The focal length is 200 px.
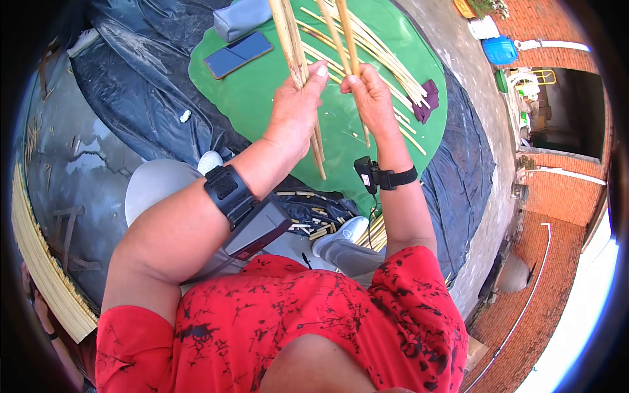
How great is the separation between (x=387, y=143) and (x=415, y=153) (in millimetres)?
432

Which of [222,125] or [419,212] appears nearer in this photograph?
[419,212]

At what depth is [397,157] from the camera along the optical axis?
0.292 metres

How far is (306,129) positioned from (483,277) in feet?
13.136

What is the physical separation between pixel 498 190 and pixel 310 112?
2938 mm

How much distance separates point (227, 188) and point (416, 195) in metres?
0.282

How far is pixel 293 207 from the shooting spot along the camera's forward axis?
2.339 ft

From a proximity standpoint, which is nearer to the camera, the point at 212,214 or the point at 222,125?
the point at 212,214

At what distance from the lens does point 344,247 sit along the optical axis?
26.37 inches

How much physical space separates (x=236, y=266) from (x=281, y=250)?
41.0 cm

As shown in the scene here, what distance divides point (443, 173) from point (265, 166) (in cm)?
126.3

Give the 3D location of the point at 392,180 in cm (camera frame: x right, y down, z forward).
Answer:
(12.5, -2.3, 31.2)

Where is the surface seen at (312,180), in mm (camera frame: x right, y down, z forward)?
(-9, -35, 520)

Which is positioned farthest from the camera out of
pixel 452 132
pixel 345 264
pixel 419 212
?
pixel 452 132

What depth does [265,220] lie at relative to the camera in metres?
0.177

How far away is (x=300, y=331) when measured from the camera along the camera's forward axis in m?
0.164

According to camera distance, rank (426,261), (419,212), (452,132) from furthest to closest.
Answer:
(452,132) > (419,212) > (426,261)

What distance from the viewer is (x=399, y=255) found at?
0.979ft

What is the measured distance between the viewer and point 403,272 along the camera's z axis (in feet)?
0.832

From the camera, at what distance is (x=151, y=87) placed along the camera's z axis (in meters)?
0.433

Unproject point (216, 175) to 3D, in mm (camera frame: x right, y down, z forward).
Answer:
(-96, -18, 177)

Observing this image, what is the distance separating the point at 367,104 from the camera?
265mm

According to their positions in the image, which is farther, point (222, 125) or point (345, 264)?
point (345, 264)
